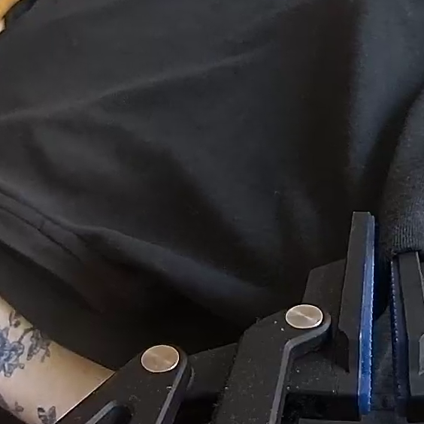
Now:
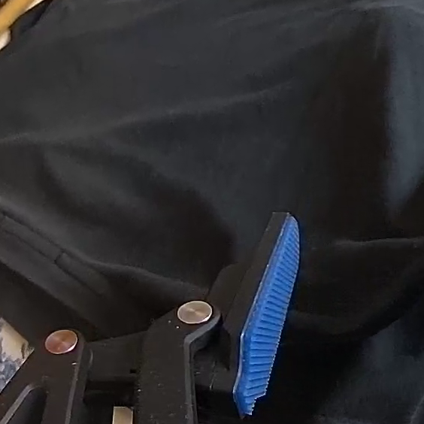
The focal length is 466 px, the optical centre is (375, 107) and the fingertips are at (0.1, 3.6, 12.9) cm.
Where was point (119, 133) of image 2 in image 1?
[102, 104]
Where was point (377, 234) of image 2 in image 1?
[341, 174]
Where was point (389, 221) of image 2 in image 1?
[354, 161]
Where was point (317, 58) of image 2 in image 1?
[295, 19]
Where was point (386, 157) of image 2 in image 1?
[355, 99]
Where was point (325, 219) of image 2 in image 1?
[291, 164]
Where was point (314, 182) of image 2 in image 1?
[284, 131]
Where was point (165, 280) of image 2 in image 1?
[135, 238]
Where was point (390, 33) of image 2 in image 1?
out of view
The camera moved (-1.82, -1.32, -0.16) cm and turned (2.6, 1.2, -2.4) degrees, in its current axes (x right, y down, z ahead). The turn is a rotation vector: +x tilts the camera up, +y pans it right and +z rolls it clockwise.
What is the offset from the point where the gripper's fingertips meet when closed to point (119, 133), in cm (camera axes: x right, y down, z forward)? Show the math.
Same point in image 1: (102, 104)
Lens distortion: too large to triangulate
Depth ≈ 24.4 cm
Right of the camera ≈ -15.1 cm
Down from the camera ≈ 1.6 cm
From the fingertips = (right, down, depth) − fingertips = (-15.1, 1.6, 24.4) − (0.1, 3.6, 12.9) = (-15.2, -2.0, 11.5) cm
Between the fingers? no
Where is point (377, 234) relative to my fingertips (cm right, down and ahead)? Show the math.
Same point in image 1: (341, 174)
Lens distortion: small
Corrected for the turn = (341, 174) rotated by (-2.6, -1.2, 2.4) degrees = (328, 194)
Parallax in x = 328 − 377 = -49 px
Pixels from centre = 328 − 375 = -47 px
Depth = (focal length × move right − pixels from centre × move ahead) / parallax = (466 × (-1.82) − (-47) × (-0.16)) / (-49) = (-848.12 − 7.52) / (-49) = -855.64 / (-49) = 17.5 cm
Right of the camera = (x − centre x) × depth / focal length = (377 − 375) × 17.5 / 466 = 0.1 cm
Down from the camera = (y − centre y) × depth / focal length = (234 − 107) × 17.5 / 466 = 4.8 cm
From the fingertips = (right, down, depth) − fingertips = (0.1, 4.8, 17.5) − (0.1, 3.6, 12.9) = (0.0, 1.2, 4.6) cm
Between the fingers? no
